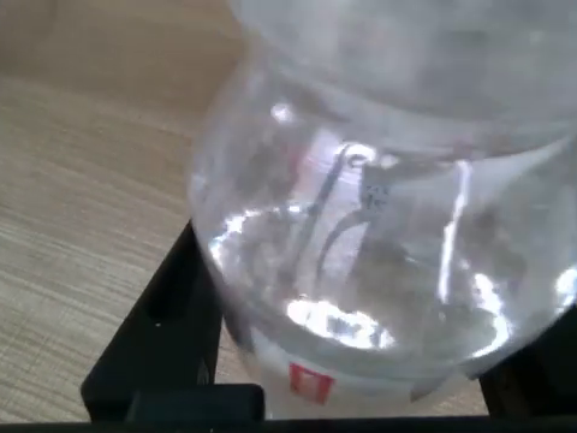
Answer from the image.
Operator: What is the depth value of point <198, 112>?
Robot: roughly 25.8 centimetres
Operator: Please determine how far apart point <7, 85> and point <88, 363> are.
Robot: roughly 20.9 centimetres
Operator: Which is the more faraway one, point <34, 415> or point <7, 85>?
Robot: point <7, 85>
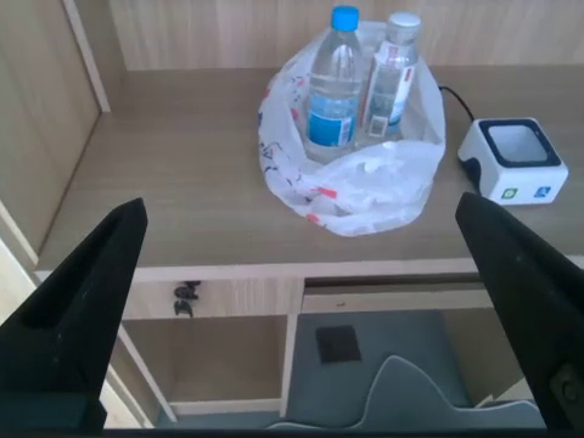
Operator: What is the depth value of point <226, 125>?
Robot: roughly 63.1 centimetres
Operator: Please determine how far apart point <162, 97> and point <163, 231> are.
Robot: roughly 29.2 centimetres
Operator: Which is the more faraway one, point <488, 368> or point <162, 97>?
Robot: point <488, 368>
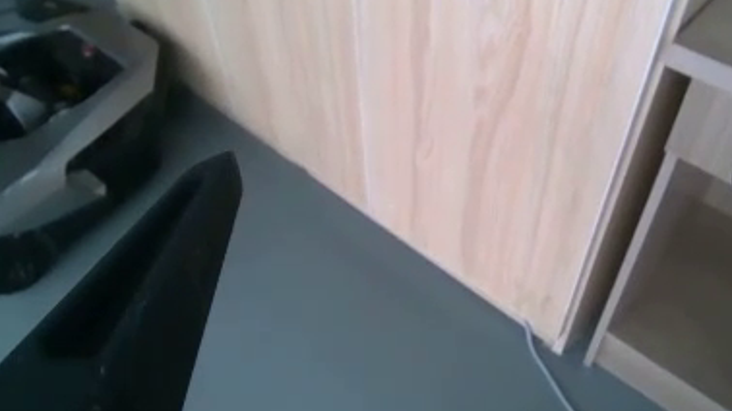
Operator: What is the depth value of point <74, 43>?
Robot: roughly 134.6 centimetres
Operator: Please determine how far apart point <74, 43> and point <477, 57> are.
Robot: roughly 91.2 centimetres
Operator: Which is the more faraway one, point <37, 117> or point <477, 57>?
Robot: point <37, 117>
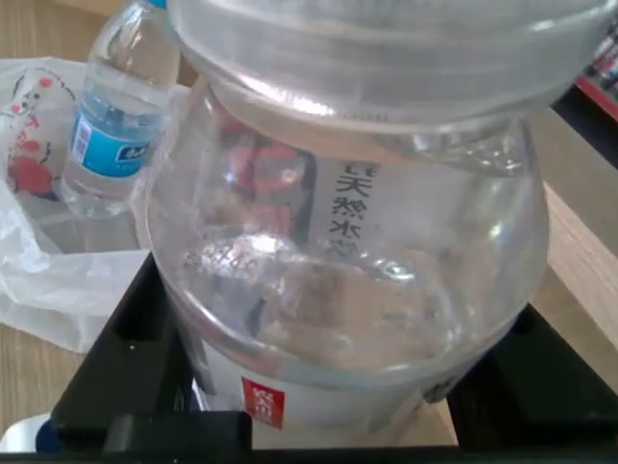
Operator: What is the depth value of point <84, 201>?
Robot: roughly 33.4 centimetres
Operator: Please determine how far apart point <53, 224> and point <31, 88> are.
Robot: roughly 11.2 centimetres
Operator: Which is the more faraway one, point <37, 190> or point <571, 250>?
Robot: point <37, 190>
